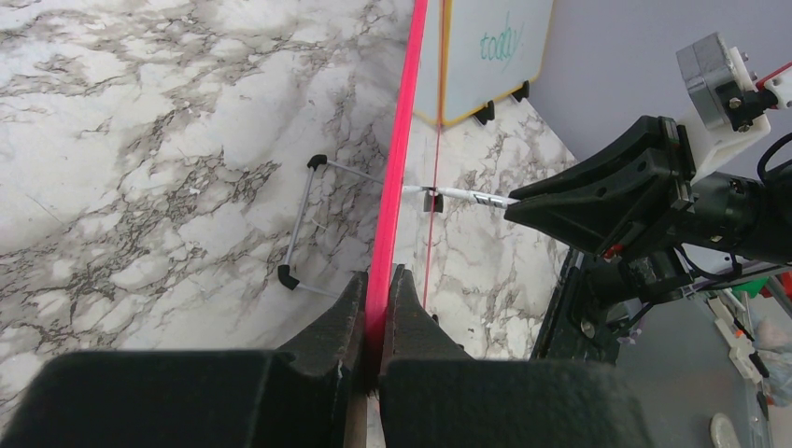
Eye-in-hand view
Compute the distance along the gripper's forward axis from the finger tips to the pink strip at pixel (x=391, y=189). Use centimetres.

1.1 centimetres

